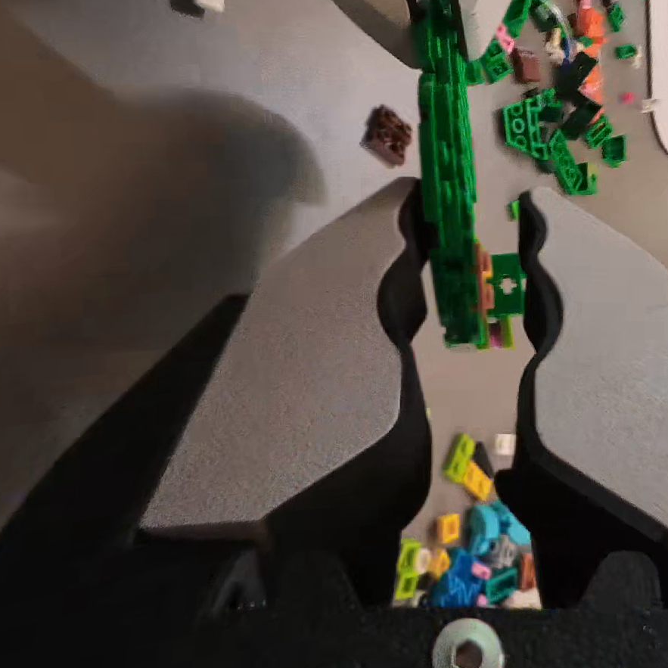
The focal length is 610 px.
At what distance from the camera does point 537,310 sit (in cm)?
9.5

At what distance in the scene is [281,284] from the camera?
0.100 meters

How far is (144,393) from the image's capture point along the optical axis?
87mm

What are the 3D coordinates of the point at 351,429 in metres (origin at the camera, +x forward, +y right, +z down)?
(0.077, 0.003, 0.011)

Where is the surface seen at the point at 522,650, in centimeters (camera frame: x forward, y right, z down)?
(5.2, 1.6, 2.5)

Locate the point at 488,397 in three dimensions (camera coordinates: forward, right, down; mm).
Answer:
(249, 65, 25)

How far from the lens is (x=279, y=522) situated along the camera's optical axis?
7.0 centimetres

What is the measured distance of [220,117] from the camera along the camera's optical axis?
0.176m

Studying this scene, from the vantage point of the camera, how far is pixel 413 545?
215mm

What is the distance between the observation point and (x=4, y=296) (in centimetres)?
14.7

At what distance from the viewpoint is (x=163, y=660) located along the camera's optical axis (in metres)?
0.058

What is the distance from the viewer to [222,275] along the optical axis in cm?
17.7
